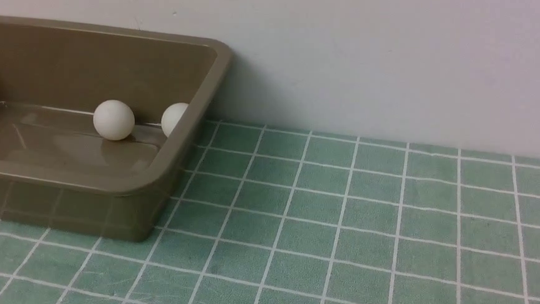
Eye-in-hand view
The ball at (113,117) has a width of 4 centimeters.
The range from the camera to the ball at (113,117) is 56 centimeters.
